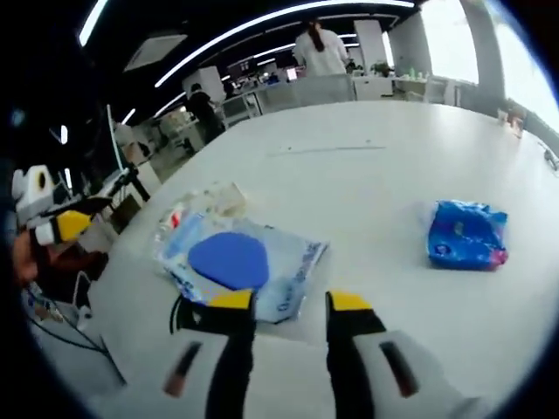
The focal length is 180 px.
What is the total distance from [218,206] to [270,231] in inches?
4.01

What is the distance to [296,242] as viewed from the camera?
0.708ft

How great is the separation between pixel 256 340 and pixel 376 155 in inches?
14.44

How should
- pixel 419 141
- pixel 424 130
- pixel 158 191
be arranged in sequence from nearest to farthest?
pixel 419 141 → pixel 424 130 → pixel 158 191

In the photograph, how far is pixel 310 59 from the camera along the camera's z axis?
49.45 inches

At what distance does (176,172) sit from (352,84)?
45.59 inches

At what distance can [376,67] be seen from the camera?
216.0 centimetres

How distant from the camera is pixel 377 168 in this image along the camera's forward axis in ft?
0.965

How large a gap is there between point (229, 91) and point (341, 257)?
315.7cm

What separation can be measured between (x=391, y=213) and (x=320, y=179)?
0.457 ft

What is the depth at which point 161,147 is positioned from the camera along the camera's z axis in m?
4.456

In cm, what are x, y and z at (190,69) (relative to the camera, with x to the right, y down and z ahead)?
(-297.4, -440.2, 375.8)

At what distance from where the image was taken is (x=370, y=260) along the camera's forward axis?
0.178 m

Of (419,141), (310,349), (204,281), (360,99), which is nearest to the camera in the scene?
(310,349)

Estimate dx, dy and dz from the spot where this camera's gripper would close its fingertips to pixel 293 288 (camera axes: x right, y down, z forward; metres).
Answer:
(-0.005, 0.012, 0.024)

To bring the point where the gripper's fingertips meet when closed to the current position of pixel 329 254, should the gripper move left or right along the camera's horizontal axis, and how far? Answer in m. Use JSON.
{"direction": "right", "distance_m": 0.037}

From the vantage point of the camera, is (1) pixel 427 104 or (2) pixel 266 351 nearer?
(2) pixel 266 351

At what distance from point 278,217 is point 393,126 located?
442 mm

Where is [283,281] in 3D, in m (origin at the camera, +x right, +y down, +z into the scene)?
(-0.004, 0.068, 0.171)

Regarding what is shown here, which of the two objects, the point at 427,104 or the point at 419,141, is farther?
the point at 427,104

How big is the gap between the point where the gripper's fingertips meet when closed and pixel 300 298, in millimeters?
18

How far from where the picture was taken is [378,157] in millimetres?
322

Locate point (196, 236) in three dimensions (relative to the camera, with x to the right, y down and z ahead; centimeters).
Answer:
(-12.7, 3.5, 23.4)

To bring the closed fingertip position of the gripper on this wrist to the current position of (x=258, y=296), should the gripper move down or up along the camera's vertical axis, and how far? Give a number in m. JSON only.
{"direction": "down", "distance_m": 0.026}

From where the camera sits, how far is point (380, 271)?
165mm

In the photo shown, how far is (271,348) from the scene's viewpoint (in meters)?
0.137

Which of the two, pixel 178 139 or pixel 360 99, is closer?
pixel 360 99
